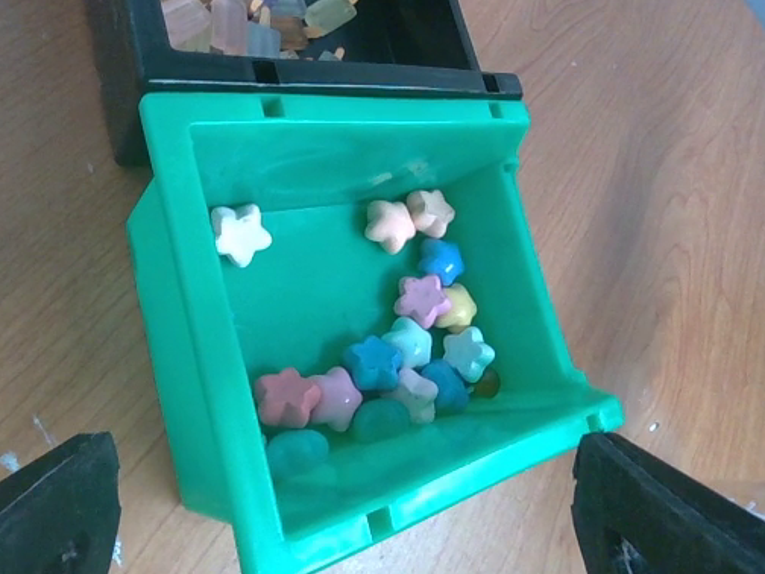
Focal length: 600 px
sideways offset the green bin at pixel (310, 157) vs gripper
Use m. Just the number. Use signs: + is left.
0.012
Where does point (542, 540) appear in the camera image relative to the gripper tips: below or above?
below
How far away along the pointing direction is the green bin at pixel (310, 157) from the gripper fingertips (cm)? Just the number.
11.8
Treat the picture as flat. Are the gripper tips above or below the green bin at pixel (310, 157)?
below
